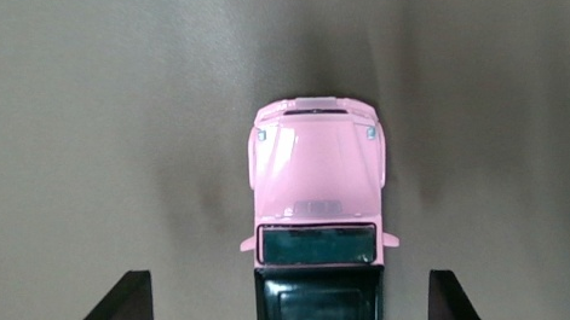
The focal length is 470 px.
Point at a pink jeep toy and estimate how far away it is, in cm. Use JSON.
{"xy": [315, 149], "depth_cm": 15.3}
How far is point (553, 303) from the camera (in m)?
0.19
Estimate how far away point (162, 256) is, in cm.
18.9
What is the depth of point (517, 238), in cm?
18.2
